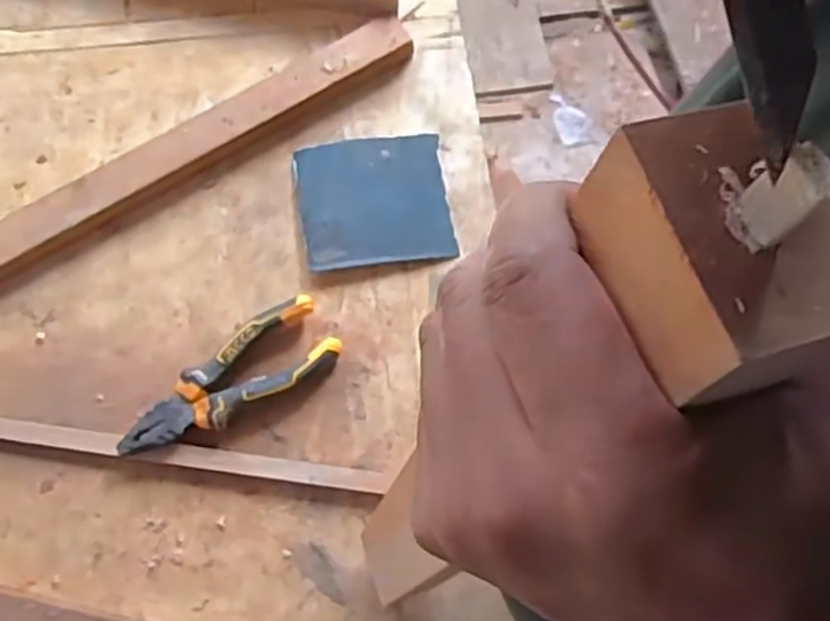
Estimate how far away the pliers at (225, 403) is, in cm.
54.3
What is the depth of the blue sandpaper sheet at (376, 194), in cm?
59.8
